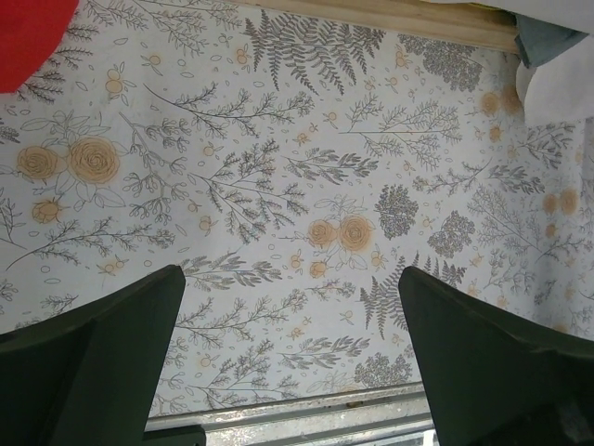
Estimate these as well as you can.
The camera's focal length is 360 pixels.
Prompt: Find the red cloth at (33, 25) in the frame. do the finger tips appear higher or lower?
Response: lower

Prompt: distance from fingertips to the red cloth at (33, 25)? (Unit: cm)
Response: 28.0

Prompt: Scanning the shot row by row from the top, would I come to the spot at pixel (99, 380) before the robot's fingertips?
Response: no

